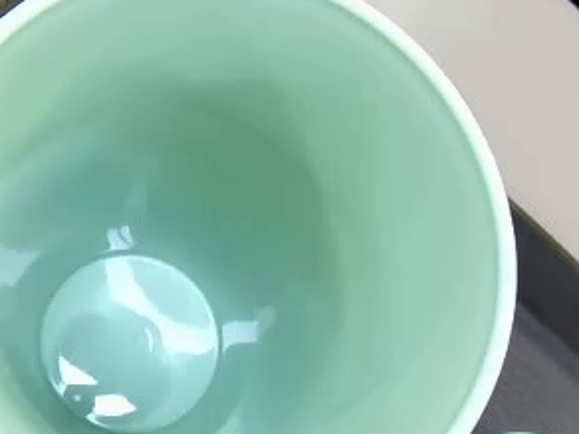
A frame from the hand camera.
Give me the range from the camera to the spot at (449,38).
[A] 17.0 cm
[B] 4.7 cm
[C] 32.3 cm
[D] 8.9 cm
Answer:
[C] 32.3 cm
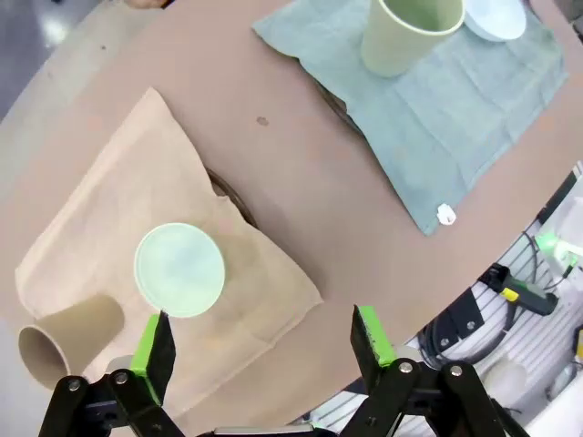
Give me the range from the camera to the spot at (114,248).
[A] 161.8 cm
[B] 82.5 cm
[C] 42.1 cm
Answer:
[C] 42.1 cm
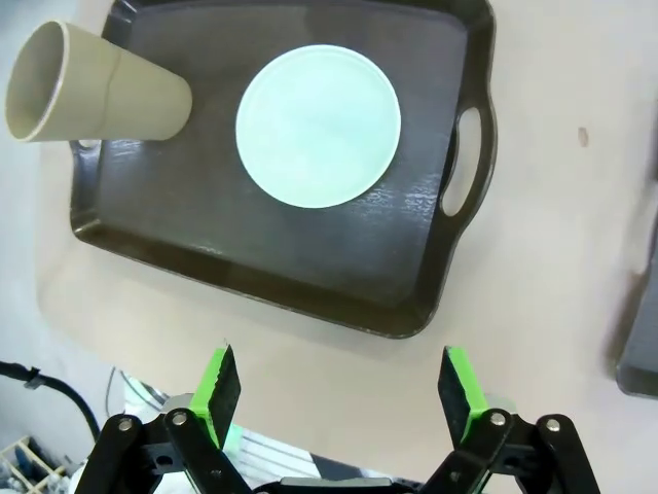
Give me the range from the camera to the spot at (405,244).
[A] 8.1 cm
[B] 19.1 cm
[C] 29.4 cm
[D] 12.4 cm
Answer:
[C] 29.4 cm
